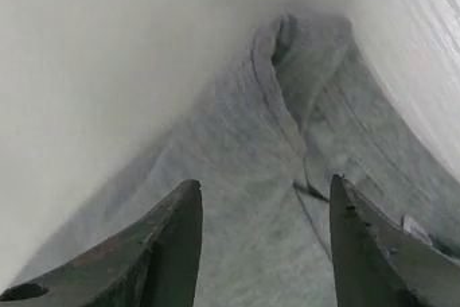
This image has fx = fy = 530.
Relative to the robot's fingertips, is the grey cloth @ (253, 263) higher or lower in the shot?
lower
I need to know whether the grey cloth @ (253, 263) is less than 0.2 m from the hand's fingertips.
yes
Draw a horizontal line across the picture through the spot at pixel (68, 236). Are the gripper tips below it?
no
